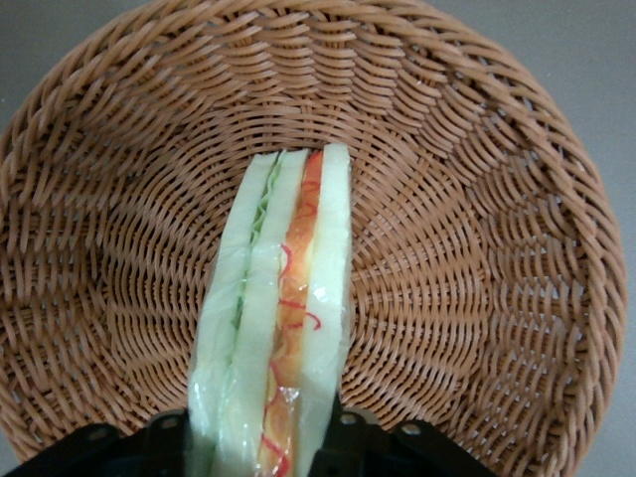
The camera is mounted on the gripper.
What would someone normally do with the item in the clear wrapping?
Eat it
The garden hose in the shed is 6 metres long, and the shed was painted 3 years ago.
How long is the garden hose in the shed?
6 metres
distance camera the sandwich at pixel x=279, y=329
Around 13.2 cm.
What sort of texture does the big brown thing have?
It has a ridged, woven texture made of interlaced strands.
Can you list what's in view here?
There is a wrapped sandwich, a round wicker basket, and part of a black gripper on a grey surface.
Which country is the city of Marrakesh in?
Marrakesh is in Morocco.
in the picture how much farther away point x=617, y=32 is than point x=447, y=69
by 4.1 cm
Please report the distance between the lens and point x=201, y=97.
I'd estimate 18.6 cm.
